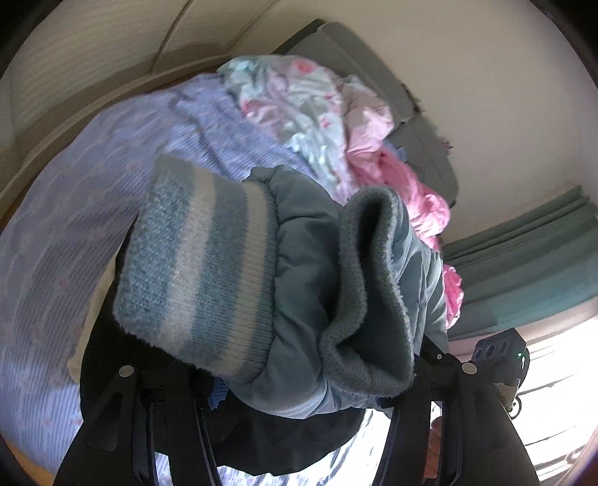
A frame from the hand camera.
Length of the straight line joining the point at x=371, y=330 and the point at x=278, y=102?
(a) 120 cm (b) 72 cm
b
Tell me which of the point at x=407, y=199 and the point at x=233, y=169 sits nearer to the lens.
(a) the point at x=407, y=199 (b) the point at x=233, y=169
b
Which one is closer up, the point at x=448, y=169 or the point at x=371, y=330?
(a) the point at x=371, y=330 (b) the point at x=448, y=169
a
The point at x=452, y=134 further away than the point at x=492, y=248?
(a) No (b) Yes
a
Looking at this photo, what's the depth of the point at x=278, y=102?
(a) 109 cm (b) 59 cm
b
